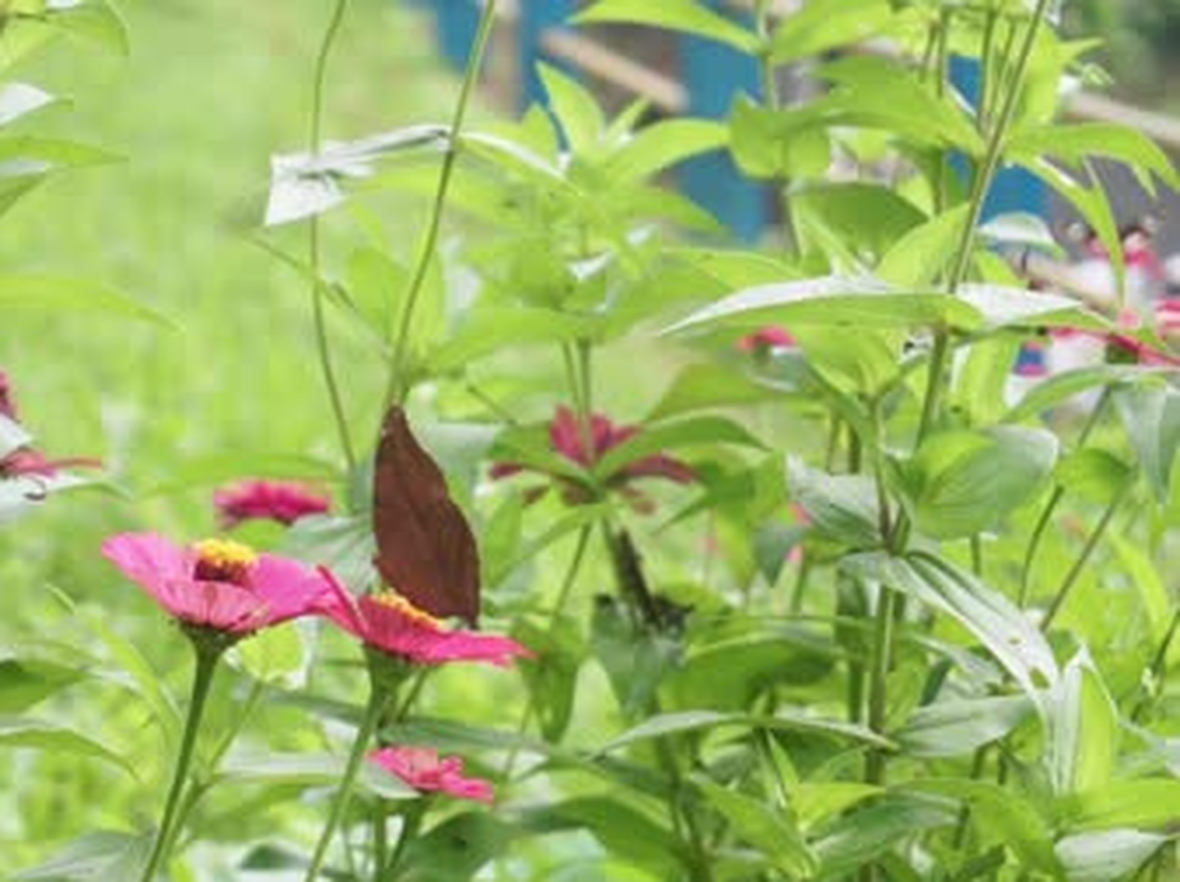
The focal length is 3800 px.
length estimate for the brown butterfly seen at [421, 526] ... 0.06 m
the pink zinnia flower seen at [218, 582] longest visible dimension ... 0.06 m
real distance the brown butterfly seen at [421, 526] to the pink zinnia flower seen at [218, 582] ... 0.05 m
